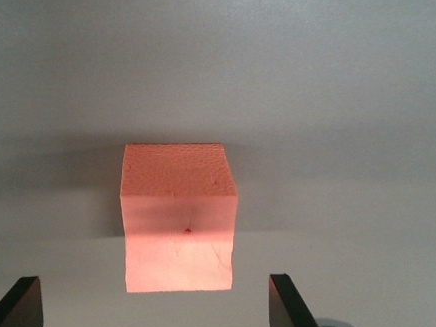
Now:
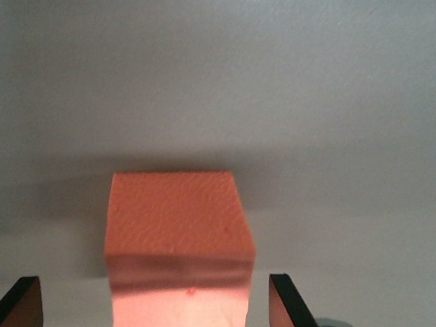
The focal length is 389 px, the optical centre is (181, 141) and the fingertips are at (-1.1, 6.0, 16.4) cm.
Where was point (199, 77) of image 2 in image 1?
[195, 65]
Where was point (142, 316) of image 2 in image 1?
[149, 253]
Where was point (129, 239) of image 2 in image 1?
[139, 188]
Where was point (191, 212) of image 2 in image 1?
[188, 171]
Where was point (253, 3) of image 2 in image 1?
[237, 6]
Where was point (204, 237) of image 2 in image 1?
[198, 187]
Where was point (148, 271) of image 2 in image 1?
[153, 213]
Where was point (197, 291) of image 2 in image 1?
[192, 232]
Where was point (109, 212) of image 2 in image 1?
[123, 170]
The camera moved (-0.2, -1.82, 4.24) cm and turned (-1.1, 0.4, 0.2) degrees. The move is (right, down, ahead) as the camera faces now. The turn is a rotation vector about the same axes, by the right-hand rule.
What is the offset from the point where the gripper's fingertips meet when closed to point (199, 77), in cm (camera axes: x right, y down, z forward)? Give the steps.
Match in image 1: (195, 65)
Lens distortion: small
Without the rotation = (195, 65) rotated by (1.1, -0.4, -0.2) degrees = (192, 57)
Disparity in y = 57 − 77 = -20 px
Pixels from centre = 57 − 141 = -84 px
Depth = (focal length × move down − pixels from centre × move ahead) / disparity = (389 × (-1.82) − (-84) × 4.24) / (-20) = (-707.98 − (-356.16)) / (-20) = -351.82 / (-20) = 17.6 cm
Right of the camera = (x − centre x) × depth / focal length = (199 − 181) × 17.6 / 389 = 0.8 cm
Down from the camera = (y − centre y) × depth / focal length = (77 − 141) × 17.6 / 389 = -2.9 cm
Offset = (right, down, depth) − fingertips = (0.8, -2.9, 17.6) − (-1.1, 6.0, 16.4) = (1.9, -8.9, 1.2) cm
Between the fingers? no
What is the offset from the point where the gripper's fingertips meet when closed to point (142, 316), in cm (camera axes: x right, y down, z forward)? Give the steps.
Match in image 1: (149, 253)
Lens distortion: small
Without the rotation = (149, 253) rotated by (1.1, -0.4, -0.2) degrees = (147, 245)
Disparity in y = 245 − 316 = -71 px
Pixels from centre = 245 − 141 = 104 px
Depth = (focal length × move down − pixels from centre × move ahead) / disparity = (389 × (-1.82) − 104 × 4.24) / (-71) = (-707.98 − 440.96) / (-71) = -1148.94 / (-71) = 16.2 cm
Right of the camera = (x − centre x) × depth / focal length = (142 − 181) × 16.2 / 389 = -1.6 cm
Down from the camera = (y − centre y) × depth / focal length = (316 − 141) × 16.2 / 389 = 7.3 cm
Offset = (right, down, depth) − fingertips = (-1.6, 7.3, 16.2) − (-1.1, 6.0, 16.4) = (-0.5, 1.3, -0.2) cm
Between the fingers? maybe
